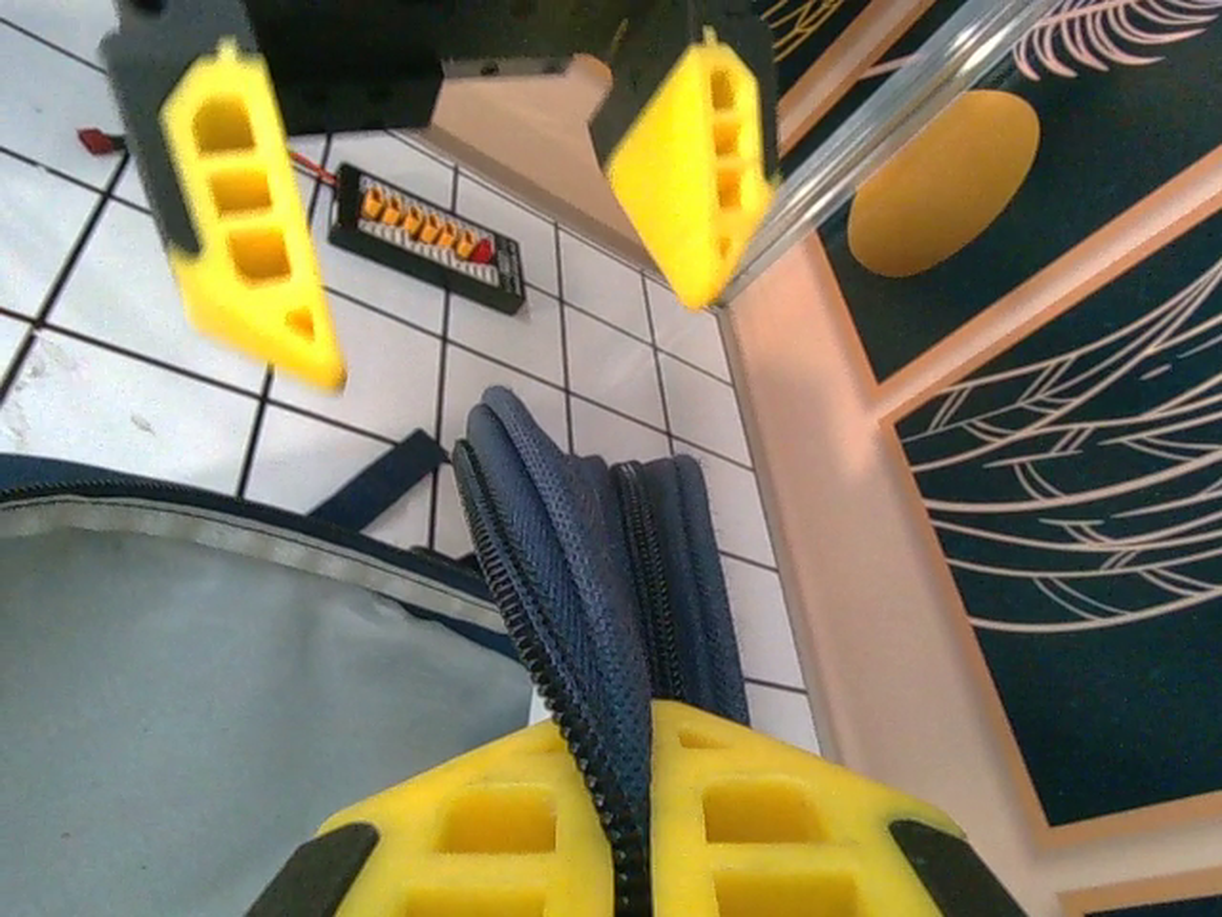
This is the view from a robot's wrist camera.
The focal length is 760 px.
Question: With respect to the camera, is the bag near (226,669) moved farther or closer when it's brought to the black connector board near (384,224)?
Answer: Farther.

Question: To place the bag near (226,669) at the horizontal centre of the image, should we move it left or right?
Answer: Right.

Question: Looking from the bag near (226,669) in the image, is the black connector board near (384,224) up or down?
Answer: Up.

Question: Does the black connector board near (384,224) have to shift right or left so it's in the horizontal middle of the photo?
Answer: Right.

